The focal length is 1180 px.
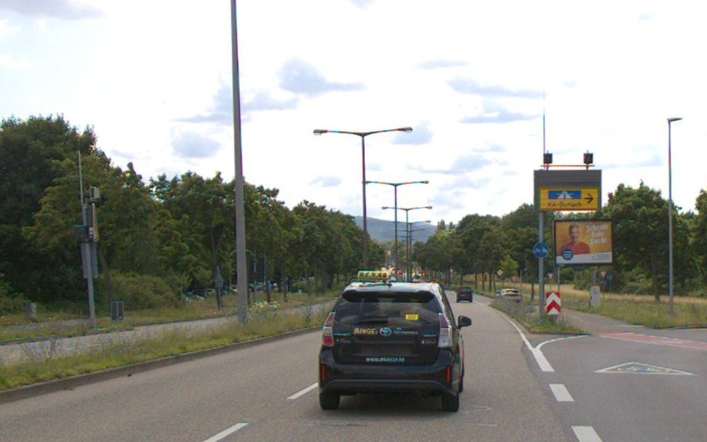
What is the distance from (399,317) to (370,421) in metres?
1.29

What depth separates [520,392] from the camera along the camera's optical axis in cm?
1692

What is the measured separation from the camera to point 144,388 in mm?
17310

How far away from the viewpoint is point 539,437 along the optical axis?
11.8 meters

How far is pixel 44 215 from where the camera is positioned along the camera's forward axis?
63.6 meters

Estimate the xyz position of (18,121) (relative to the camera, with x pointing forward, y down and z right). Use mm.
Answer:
(80902, -6201, -21929)

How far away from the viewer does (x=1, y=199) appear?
81.1m

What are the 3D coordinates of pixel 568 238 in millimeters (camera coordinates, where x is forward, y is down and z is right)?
(72995, 1034, 13389)

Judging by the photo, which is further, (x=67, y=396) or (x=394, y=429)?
(x=67, y=396)

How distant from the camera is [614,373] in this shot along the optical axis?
2076cm

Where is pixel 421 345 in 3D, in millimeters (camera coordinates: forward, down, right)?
(13532, 1355, 776)

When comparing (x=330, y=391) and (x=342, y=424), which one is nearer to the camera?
(x=342, y=424)

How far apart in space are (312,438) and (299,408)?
116 inches

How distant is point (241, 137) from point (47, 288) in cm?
4440

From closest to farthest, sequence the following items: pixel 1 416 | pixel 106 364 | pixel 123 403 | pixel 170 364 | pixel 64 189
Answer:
pixel 1 416 < pixel 123 403 < pixel 106 364 < pixel 170 364 < pixel 64 189

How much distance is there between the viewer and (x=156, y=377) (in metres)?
19.1

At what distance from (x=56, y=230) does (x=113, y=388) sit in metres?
51.4

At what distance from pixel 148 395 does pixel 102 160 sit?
5303 centimetres

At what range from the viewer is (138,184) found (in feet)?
216

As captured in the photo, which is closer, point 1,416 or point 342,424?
point 342,424

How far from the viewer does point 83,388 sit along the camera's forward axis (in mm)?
17208

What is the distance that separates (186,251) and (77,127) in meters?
10.8

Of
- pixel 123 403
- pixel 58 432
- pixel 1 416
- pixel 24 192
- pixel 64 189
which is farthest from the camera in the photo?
pixel 24 192
